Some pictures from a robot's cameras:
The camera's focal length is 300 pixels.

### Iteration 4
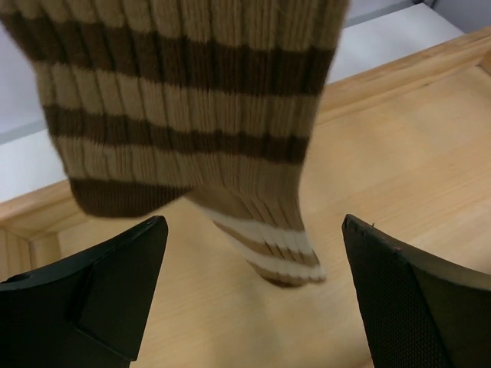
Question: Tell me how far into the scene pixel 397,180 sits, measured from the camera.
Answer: 0.29m

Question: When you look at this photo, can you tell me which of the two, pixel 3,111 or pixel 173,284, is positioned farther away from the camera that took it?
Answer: pixel 3,111

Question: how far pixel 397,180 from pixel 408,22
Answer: 0.28m

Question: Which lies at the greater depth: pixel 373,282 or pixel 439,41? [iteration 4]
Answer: pixel 439,41

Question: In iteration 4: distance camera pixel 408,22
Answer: 0.43m


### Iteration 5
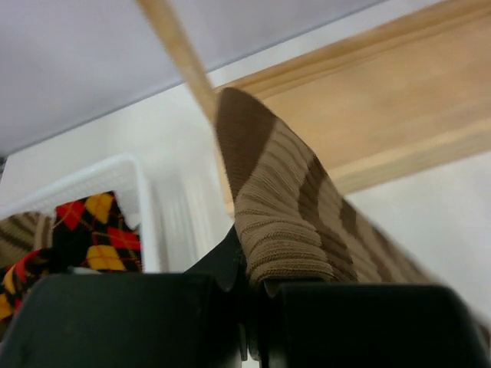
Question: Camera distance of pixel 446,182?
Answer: 0.37m

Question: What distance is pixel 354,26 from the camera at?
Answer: 0.56m

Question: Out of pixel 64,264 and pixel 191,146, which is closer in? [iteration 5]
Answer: pixel 64,264

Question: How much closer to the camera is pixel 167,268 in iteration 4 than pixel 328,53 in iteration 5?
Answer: 0.22m

